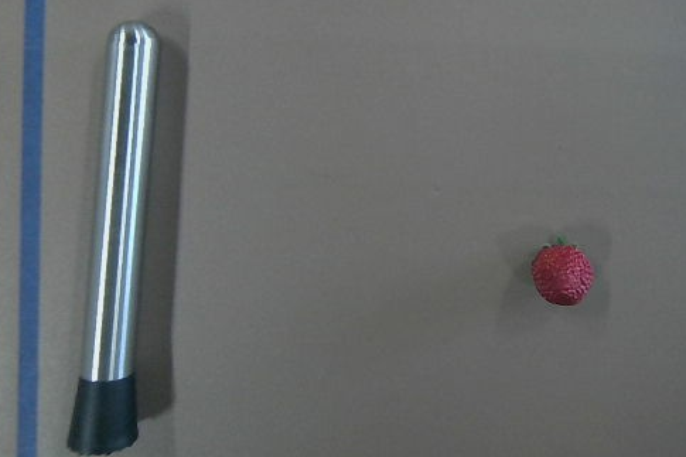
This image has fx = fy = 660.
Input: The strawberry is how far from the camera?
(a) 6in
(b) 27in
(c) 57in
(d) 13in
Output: (d) 13in
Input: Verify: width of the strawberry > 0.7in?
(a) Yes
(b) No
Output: (a) Yes
